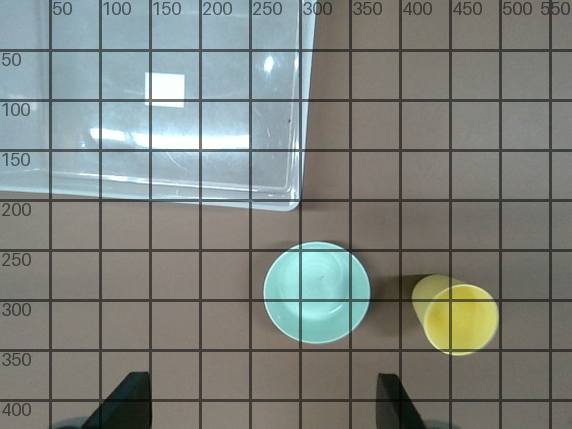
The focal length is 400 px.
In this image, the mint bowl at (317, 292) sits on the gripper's right.
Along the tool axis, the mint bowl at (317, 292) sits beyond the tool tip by 33.5cm.
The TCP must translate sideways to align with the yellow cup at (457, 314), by 21.1cm right.
